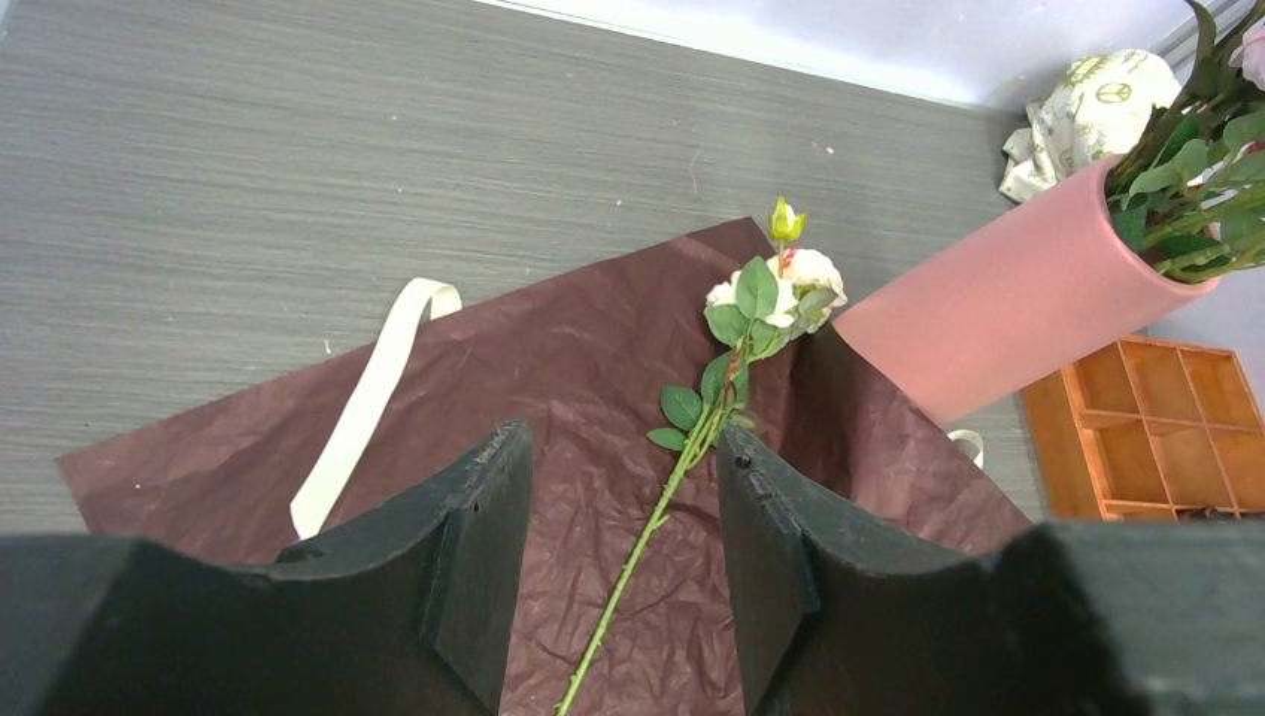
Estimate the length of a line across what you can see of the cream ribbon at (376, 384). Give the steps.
Physical size ≈ 18.9 cm
Edges: (292, 518), (440, 284)
Size in pixels = √((440 - 292)² + (518 - 284)²) = 277 px
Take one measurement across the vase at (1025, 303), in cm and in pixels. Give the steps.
Physical size ≈ 9.6 cm
Edges: (983, 229), (1061, 366)
Size in pixels = √((1061 - 983)² + (366 - 229)²) = 158 px
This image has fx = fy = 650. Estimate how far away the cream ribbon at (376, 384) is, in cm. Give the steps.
Depth = focal length · physical size / size in pixels = 650 · 18.9 / 277 = 44.4 cm
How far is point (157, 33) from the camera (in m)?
0.503
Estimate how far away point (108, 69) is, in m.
0.480
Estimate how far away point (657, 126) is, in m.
0.622
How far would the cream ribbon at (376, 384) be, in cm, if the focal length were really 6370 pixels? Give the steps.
Depth = focal length · physical size / size in pixels = 6370 · 18.9 / 277 = 434.6 cm
